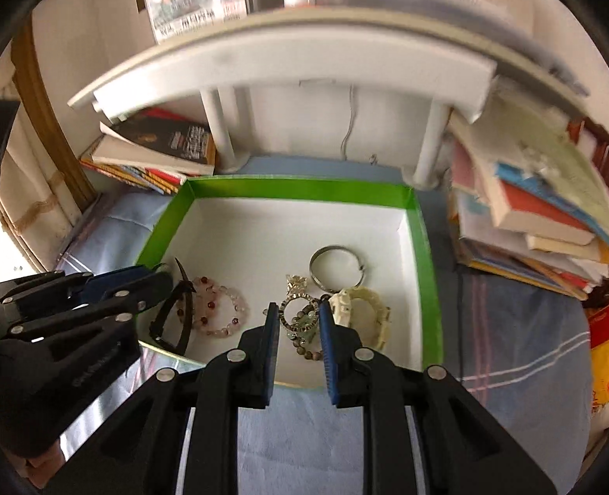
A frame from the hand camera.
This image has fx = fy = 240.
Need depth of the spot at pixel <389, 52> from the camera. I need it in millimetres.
69
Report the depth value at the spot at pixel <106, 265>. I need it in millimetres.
280
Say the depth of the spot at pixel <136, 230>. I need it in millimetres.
320
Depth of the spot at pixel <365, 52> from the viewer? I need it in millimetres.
72
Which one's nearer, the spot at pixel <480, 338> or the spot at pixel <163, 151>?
spot at pixel <480, 338>
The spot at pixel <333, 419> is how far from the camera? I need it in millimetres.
169
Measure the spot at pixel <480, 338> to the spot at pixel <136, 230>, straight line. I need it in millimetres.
493
